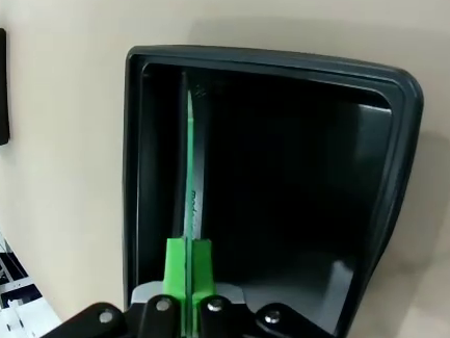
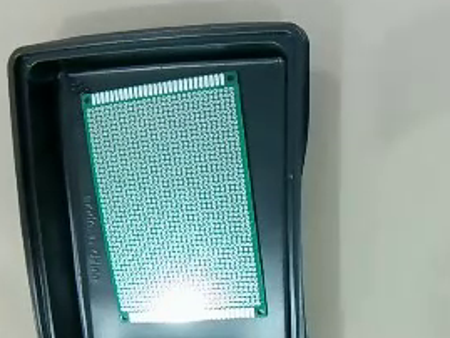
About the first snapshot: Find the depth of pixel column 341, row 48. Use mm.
About 133 mm from the camera.
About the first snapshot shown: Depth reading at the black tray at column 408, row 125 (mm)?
I'd say 95 mm.
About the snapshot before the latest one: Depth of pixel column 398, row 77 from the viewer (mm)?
The depth is 94 mm.
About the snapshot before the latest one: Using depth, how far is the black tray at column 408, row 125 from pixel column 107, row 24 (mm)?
My estimate is 217 mm.
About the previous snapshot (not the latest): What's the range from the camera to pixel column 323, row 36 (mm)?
About 137 mm from the camera.
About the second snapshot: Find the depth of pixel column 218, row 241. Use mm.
Somewhere near 287 mm.
